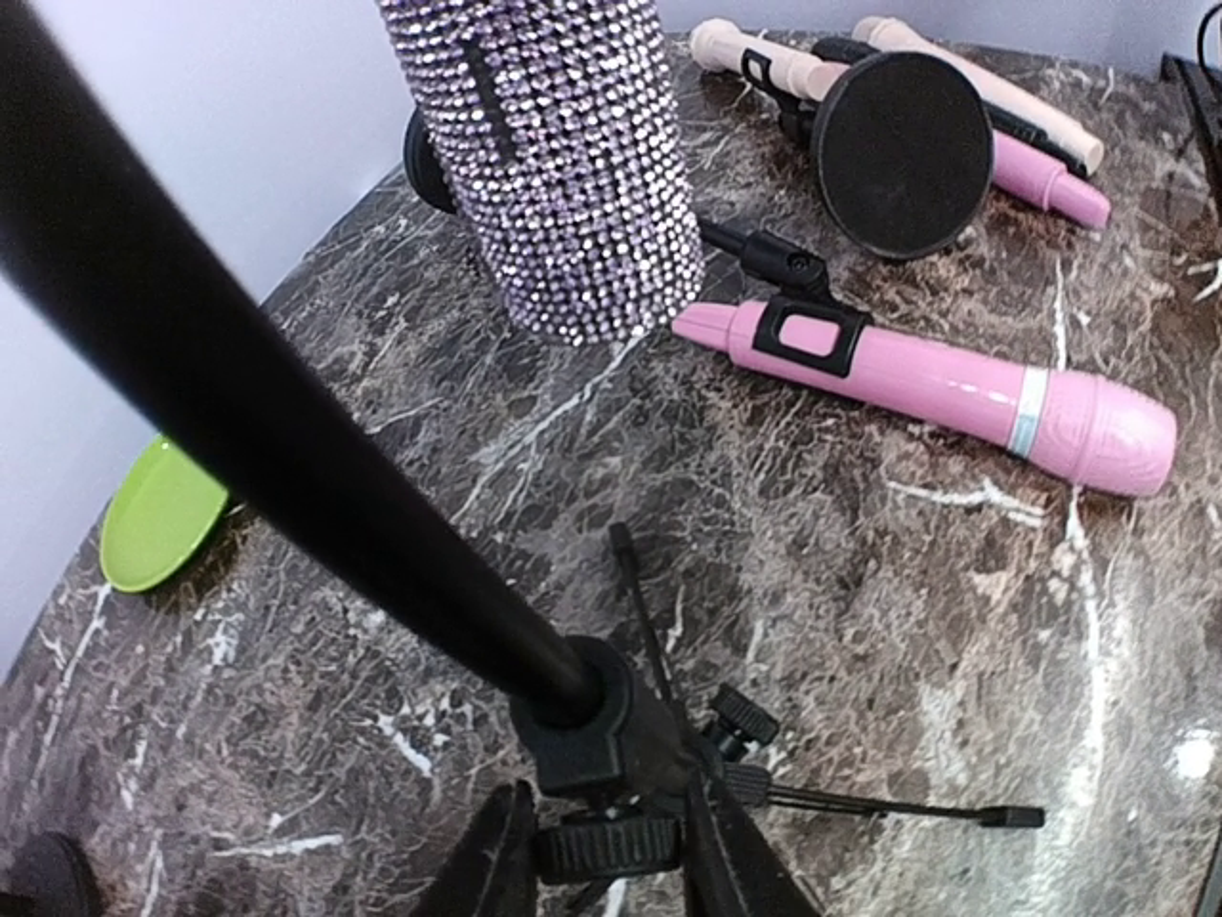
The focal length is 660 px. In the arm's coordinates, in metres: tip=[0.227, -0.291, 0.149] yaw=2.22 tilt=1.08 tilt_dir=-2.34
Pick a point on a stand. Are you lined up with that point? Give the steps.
Stand: pixel (100, 249)
Where the gripper would land if it went straight down: (610, 808)
Offset right in the picture: about -0.002 m
Offset up in the picture: about 0.014 m
Picture right, in the arm's axes = (cos(yaw), sin(yaw)) = (cos(2.22), sin(2.22)) = (-0.605, 0.797)
Picture up, in the arm's axes = (-sin(yaw), cos(yaw)) = (-0.797, -0.605)
Move = offset right * picture right + offset up * picture up = -0.002 * (-0.605, 0.797) + 0.014 * (-0.797, -0.605) = (-0.010, -0.010) m
New position = tip + move = (0.227, -0.291) + (-0.010, -0.010) = (0.217, -0.301) m
Length of the move = sqrt((-0.010)^2 + (-0.010)^2) = 0.014 m
Lined up (within 0.02 m)? 0.014 < 0.02, so yes
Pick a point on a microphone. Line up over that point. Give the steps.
Microphone: pixel (1093, 430)
Where the gripper would land if it went straight down: (610, 808)
Offset right in the picture: about 0.164 m
Offset up in the picture: about 0.113 m
Picture right, in the arm's axes = (cos(yaw), sin(yaw)) = (cos(2.22), sin(2.22)) = (-0.605, 0.797)
Picture up, in the arm's axes = (-sin(yaw), cos(yaw)) = (-0.797, -0.605)
Move = offset right * picture right + offset up * picture up = 0.164 * (-0.605, 0.797) + 0.113 * (-0.797, -0.605) = (-0.189, 0.062) m
New position = tip + move = (0.227, -0.291) + (-0.189, 0.062) = (0.038, -0.229) m
Length of the move = sqrt((-0.189)^2 + 0.062^2) = 0.199 m
Already lined up (within 0.02 m)? 0.199 >= 0.02, so no
